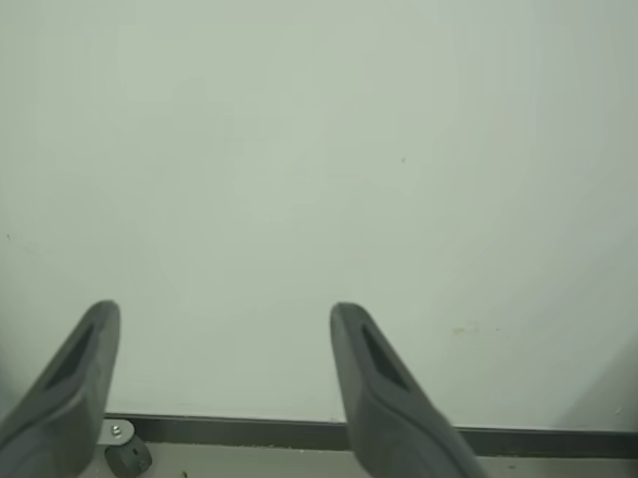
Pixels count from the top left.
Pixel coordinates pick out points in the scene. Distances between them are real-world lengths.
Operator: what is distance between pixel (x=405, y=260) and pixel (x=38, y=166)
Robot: Estimated: 423 millimetres.
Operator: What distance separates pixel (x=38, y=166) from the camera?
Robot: 542 millimetres.
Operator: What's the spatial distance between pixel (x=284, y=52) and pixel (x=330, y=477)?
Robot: approx 525 millimetres
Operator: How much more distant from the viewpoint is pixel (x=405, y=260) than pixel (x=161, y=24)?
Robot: Looks like 125 millimetres.
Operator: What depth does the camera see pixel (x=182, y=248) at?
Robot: That's 598 millimetres.
